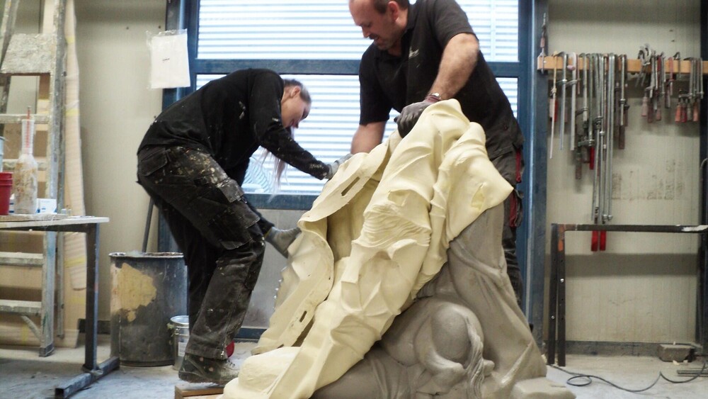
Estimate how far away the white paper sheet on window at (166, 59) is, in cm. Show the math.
Opposite edges: (169, 30), (169, 88)
Actual size ≈ 36.9 cm
Apparent size = 88 - 30 = 58 px
Focal length ≈ 590 px
Distance = focal length × actual size / apparent size = 590 × 36.9 / 58 = 375.4 cm
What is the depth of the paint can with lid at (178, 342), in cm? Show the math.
Opposite edges: (174, 316), (178, 370)
Actual size ≈ 28.8 cm
Apparent size = √((178 - 174)² + (370 - 316)²) = 54 px
Distance = focal length × actual size / apparent size = 590 × 28.8 / 54 = 314.7 cm
